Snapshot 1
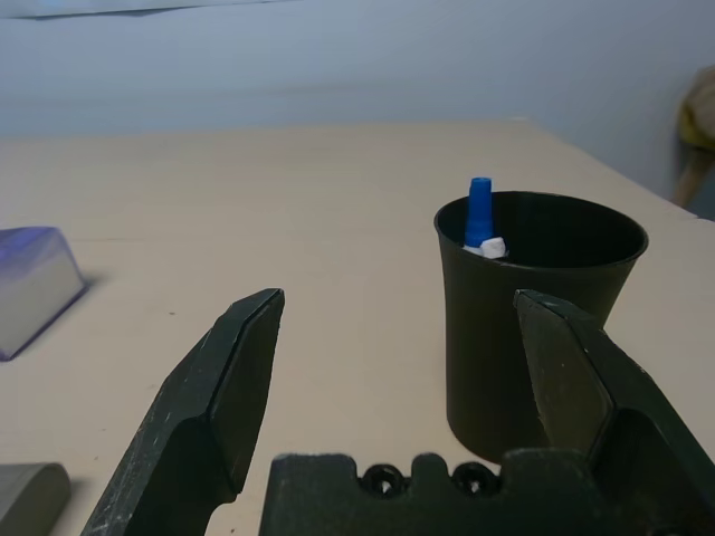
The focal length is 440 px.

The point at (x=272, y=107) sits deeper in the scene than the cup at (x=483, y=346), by 1175 millimeters.
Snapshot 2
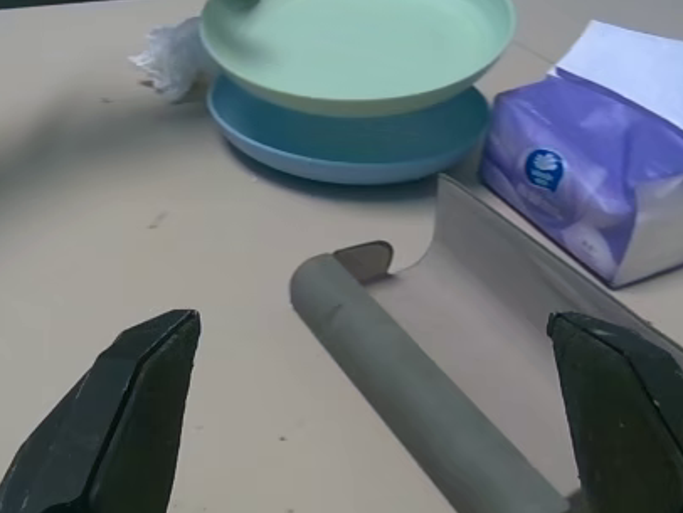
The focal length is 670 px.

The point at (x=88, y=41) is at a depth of 553 millimeters.
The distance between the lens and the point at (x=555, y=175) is 352 millimeters.
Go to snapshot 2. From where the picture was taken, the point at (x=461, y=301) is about 312 millimeters away.
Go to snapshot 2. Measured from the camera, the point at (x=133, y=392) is 93 millimeters away.
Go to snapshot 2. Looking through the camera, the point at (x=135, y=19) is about 608 millimeters away.
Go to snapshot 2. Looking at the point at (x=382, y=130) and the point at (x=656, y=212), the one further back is the point at (x=382, y=130).
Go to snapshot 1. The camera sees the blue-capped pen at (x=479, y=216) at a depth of 201 millimeters.
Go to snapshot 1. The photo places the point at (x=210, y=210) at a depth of 549 millimeters.
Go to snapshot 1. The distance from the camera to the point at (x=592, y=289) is 151 millimeters.
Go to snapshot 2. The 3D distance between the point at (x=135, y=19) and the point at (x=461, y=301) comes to 455 millimeters.
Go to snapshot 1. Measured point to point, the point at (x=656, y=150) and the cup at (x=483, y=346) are 1592 millimeters apart.
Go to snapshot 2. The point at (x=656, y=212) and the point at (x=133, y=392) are 299 millimeters apart.
